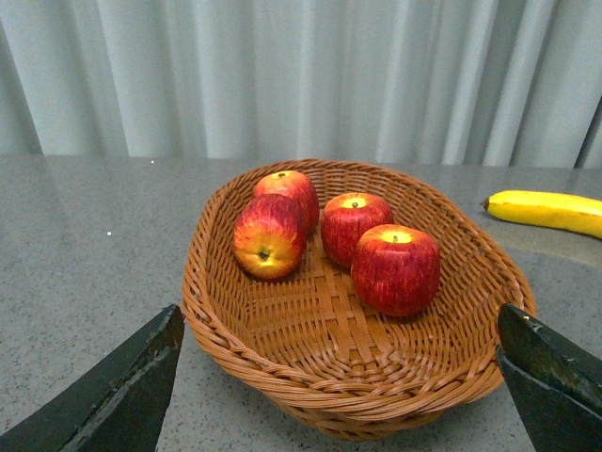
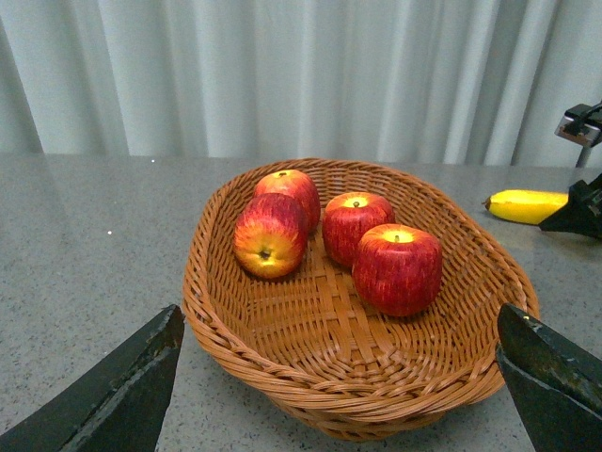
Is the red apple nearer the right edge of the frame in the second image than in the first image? no
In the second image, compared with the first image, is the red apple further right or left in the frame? left
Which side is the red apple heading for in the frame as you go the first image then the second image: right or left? left
